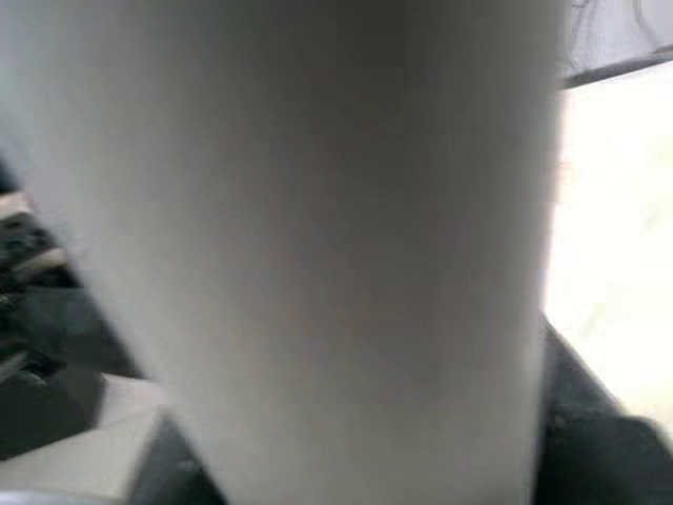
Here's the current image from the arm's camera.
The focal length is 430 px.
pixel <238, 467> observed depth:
6 cm
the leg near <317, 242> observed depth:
4 cm
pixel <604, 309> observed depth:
21 cm
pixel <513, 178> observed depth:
4 cm
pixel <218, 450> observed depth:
6 cm
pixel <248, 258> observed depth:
4 cm
